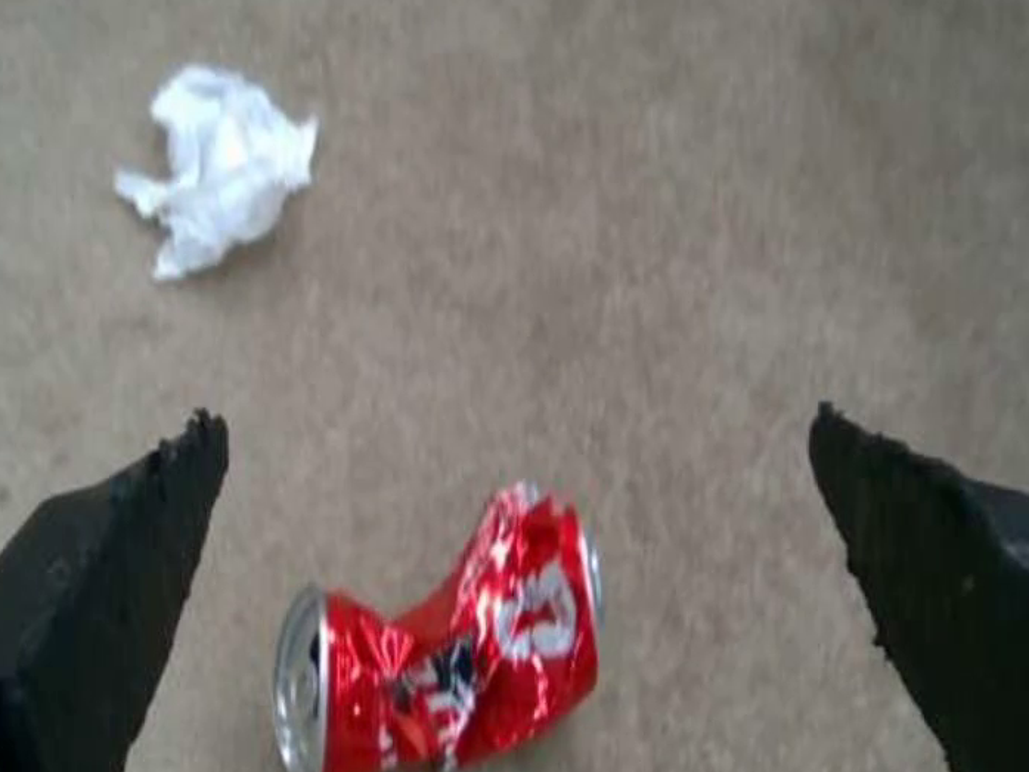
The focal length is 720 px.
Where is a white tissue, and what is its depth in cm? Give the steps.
Position in the image: (214, 163)
Opposite edges: (153, 275), (262, 87)
Size in pixels = √((262 − 153)² + (275 − 87)²) = 217 px
Physical size ≈ 10.9 cm
Depth = focal length × physical size / size in pixels = 720 × 10.9 / 217 = 36.2 cm
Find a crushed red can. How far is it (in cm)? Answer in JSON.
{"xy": [448, 651], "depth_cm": 27.1}
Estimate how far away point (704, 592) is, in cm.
33.1
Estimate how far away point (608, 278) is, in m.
0.402
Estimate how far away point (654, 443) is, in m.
0.361
